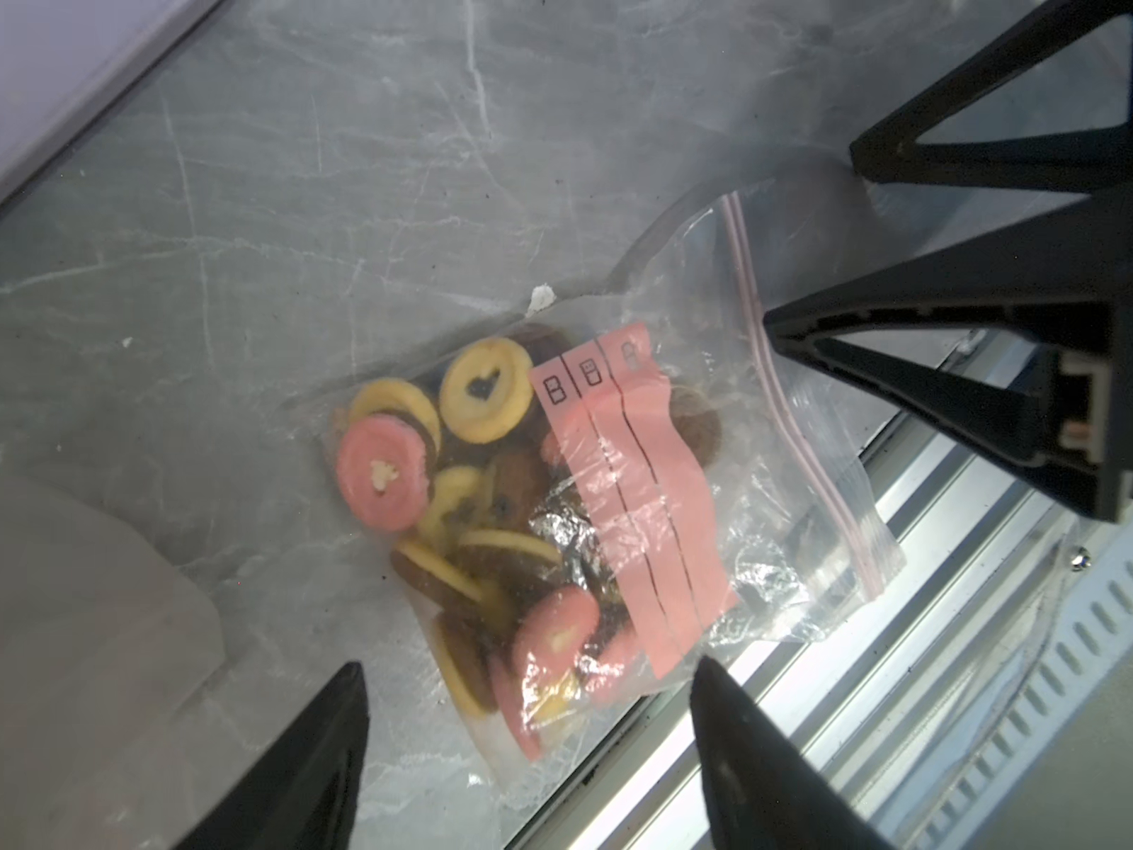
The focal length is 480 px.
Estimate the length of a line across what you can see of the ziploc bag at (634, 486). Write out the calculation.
Real size ≈ 15.5 cm
Edges: (410, 595), (819, 397)
Size in the image = √((819 - 410)² + (595 - 397)²) = 454 px
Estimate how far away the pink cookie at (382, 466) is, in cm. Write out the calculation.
Real size ≈ 3.1 cm
Edges: (382, 414), (382, 530)
Size in the image = 530 - 414 = 116 px
Distance = focal length × real size / size in the image = 480 × 3.1 / 116 = 12.8 cm
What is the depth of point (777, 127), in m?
0.166
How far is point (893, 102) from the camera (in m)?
0.171
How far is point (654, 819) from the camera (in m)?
0.182
